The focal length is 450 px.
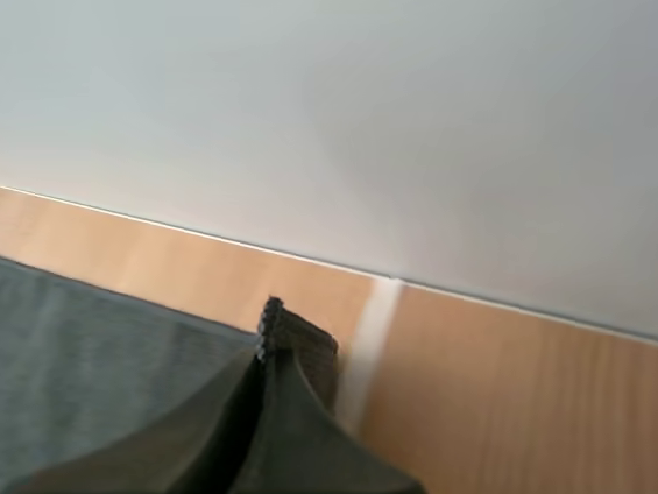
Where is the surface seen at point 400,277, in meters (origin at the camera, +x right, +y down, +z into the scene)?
(0.034, 0.015, 0.220)

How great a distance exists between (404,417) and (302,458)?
0.431 feet

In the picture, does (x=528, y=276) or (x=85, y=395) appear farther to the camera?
(x=85, y=395)

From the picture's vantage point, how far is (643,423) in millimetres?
162

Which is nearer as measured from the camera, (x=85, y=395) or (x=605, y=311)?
(x=605, y=311)

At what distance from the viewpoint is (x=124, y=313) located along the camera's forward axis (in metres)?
0.243

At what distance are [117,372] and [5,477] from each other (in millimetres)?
72

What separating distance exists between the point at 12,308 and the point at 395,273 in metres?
0.230

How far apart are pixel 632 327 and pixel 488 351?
57mm

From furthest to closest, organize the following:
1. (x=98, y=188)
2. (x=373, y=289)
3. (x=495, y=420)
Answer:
1. (x=98, y=188)
2. (x=373, y=289)
3. (x=495, y=420)

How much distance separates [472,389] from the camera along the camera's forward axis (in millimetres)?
182

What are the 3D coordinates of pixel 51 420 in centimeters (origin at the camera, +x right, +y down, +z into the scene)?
(-14.1, 8.8, 22.4)

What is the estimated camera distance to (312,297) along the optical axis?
0.720ft

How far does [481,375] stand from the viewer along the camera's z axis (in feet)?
0.602

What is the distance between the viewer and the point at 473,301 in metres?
0.198

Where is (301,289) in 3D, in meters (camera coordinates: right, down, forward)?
(-0.014, 0.021, 0.222)

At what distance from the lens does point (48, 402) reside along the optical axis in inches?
9.04

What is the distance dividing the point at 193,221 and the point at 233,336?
0.072m

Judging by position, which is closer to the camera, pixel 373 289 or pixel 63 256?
pixel 373 289

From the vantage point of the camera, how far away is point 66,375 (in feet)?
0.768

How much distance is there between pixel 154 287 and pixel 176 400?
0.213 ft

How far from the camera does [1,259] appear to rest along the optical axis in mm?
288

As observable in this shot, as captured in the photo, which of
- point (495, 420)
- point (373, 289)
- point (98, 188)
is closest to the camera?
point (495, 420)
